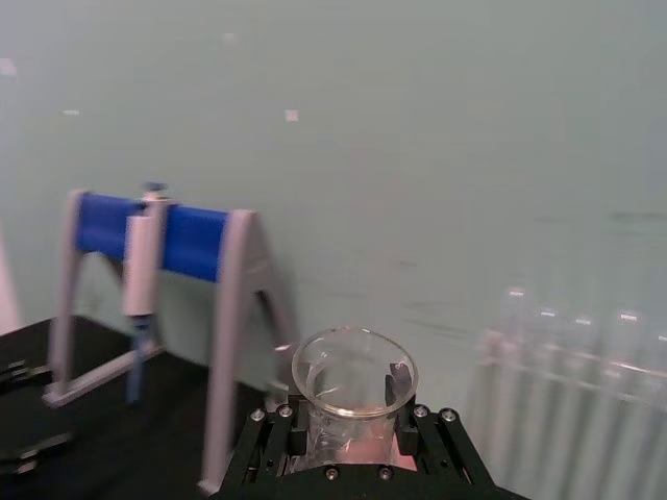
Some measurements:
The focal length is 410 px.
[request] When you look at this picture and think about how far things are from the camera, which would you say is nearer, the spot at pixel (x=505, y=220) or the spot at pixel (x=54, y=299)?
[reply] spot at pixel (x=505, y=220)
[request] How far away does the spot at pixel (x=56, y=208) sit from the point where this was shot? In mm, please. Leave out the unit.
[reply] 742
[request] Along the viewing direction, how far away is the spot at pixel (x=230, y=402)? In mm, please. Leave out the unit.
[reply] 391
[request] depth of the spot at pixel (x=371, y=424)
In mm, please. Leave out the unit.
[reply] 137
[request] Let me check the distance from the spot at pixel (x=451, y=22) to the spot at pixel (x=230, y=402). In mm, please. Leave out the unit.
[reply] 387
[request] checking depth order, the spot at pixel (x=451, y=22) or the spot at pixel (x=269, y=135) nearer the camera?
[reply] spot at pixel (x=451, y=22)
